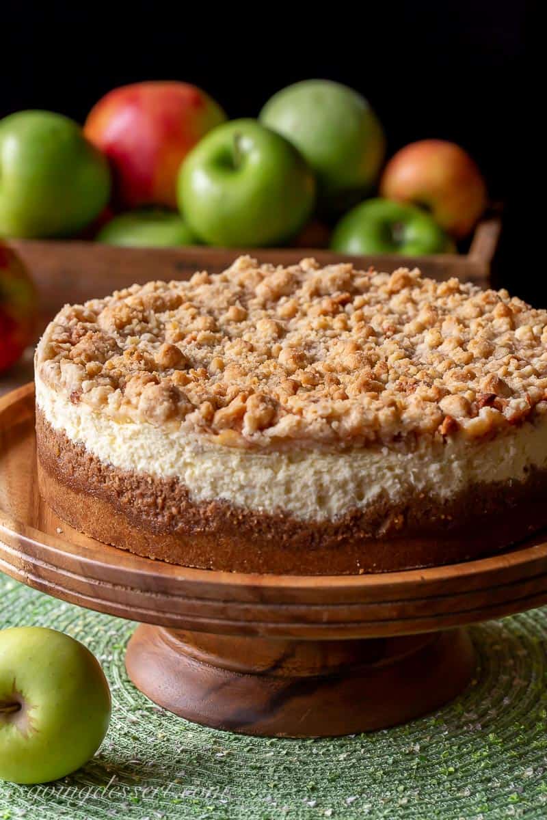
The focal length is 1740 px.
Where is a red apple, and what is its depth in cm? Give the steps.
Position in the image: (149, 136)
Edges: (115, 197), (185, 83)
Size in the image = sqrt((185 - 115)^2 + (197 - 83)^2) = 134 px
Actual size: about 8.1 cm
Depth = focal length * actual size / size in the image = 1740 * 8.1 / 134 = 105.2 cm
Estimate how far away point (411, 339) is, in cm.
74.3
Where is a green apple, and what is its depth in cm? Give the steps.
Position in the image: (245, 187)
Edges: (180, 175), (314, 200)
Size in the image = sqrt((314 - 180)^2 + (200 - 175)^2) = 136 px
Actual size: about 7.8 cm
Depth = focal length * actual size / size in the image = 1740 * 7.8 / 136 = 99.8 cm
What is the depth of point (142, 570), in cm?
66.3
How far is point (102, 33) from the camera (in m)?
1.15
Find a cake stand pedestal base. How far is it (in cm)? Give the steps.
Position in the image: (297, 678)
Edges: (130, 678), (468, 680)
Size in the image = sqrt((468 - 130)^2 + (680 - 678)^2) = 338 px
Actual size: about 14.2 cm
Depth = focal length * actual size / size in the image = 1740 * 14.2 / 338 = 73.1 cm
